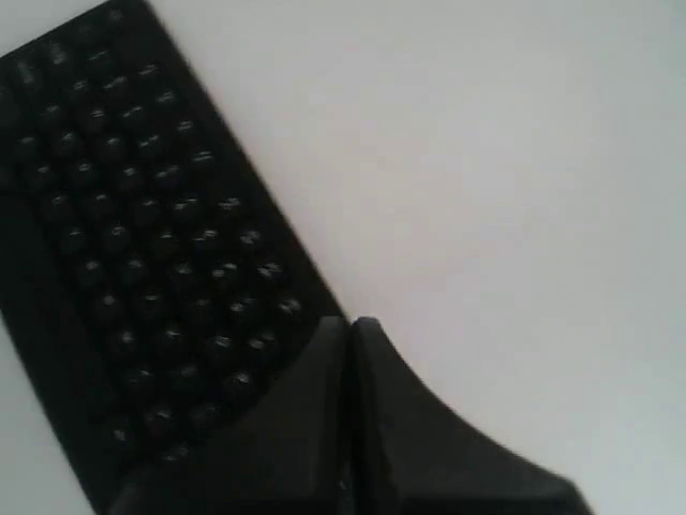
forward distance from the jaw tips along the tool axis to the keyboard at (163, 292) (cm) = 11.9
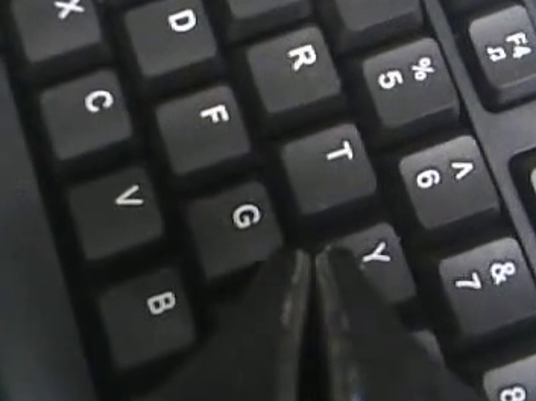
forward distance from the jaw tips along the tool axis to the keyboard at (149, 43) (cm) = 3.1
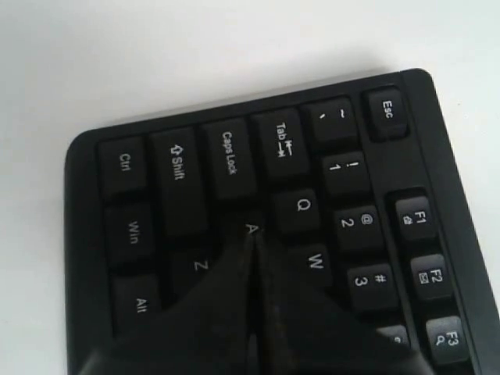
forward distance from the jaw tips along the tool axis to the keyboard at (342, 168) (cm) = 2.1
